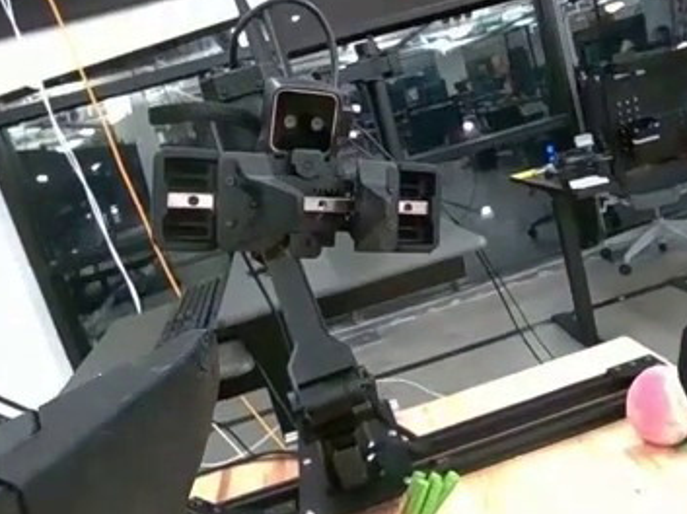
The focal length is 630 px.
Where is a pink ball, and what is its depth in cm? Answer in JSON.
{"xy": [664, 421], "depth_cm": 62.4}
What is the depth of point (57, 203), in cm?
345.8
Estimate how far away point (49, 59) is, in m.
3.271
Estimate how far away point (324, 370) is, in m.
0.655
